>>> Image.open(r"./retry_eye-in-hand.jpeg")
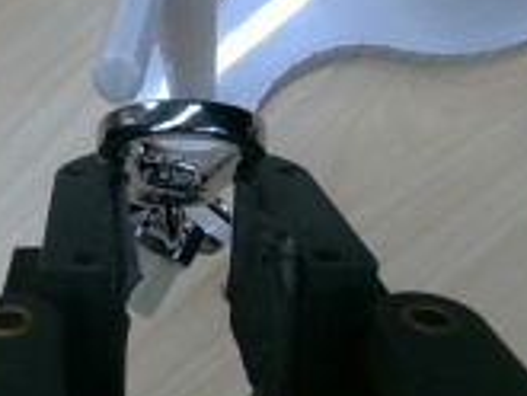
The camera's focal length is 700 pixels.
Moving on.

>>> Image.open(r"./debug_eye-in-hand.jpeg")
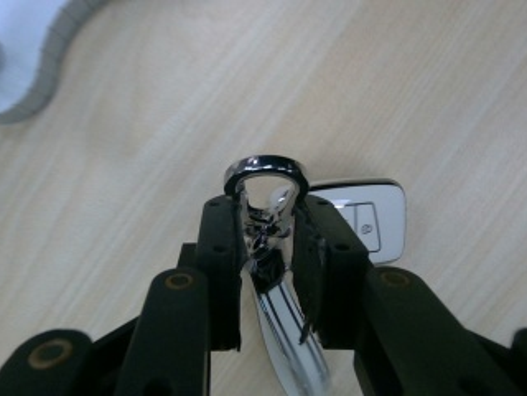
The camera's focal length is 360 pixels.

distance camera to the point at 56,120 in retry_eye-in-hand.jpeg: 311 mm
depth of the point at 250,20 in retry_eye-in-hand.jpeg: 308 mm
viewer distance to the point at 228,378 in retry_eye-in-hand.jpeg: 306 mm
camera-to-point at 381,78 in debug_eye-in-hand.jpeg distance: 182 mm
